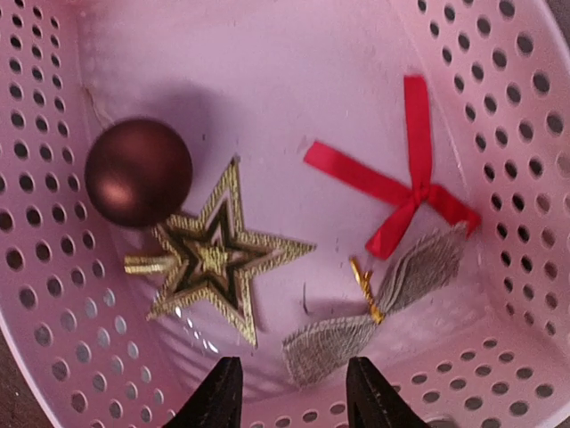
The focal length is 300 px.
Operator: From the camera's point of view, which way should the gripper move to reach the ball, left or right?
Robot: left
Operator: Which side of the image centre has room free of the ball, left or right?
Robot: right
Operator: Would telling the robot to swing its gripper rightward in the camera frame send it away from it or toward it, with respect to the gold star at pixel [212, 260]?
Robot: away from it
